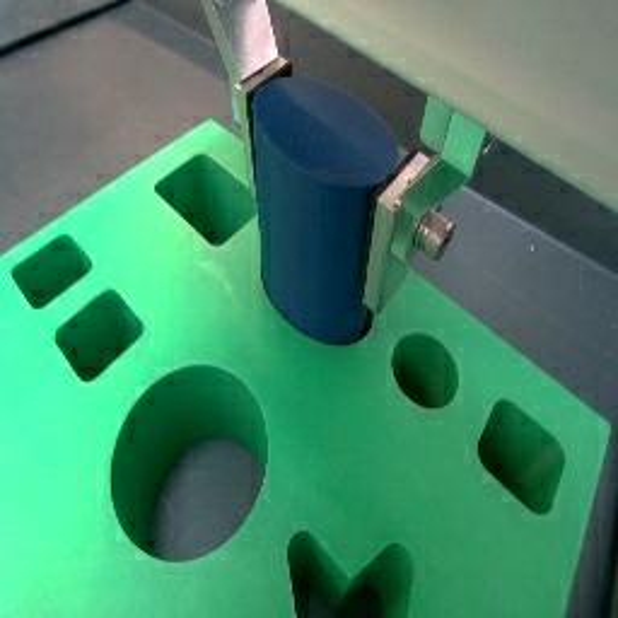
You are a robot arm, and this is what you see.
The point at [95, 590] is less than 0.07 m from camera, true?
nope
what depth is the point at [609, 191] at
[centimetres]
The depth is 6.2 cm.
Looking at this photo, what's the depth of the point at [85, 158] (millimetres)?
287 mm.
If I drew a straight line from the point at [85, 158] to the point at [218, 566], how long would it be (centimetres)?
The distance is about 26.7 cm.
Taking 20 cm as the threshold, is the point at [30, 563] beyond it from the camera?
nope
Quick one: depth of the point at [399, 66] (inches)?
Close to 3.0 in.
